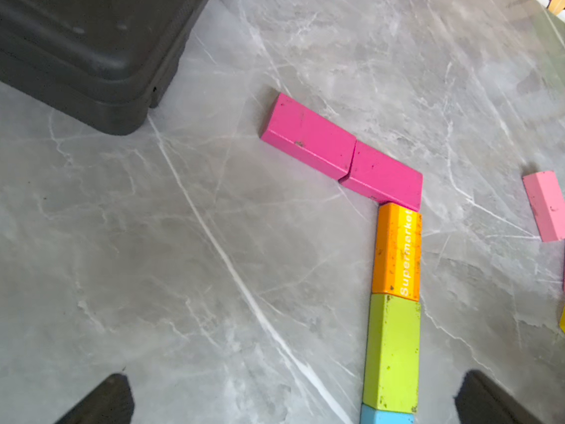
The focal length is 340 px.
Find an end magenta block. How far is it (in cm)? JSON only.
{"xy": [316, 141], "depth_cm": 21.5}
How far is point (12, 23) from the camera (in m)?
0.118
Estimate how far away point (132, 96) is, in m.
0.141
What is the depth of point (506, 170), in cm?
31.4
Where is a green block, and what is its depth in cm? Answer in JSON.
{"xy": [389, 392], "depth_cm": 19.6}
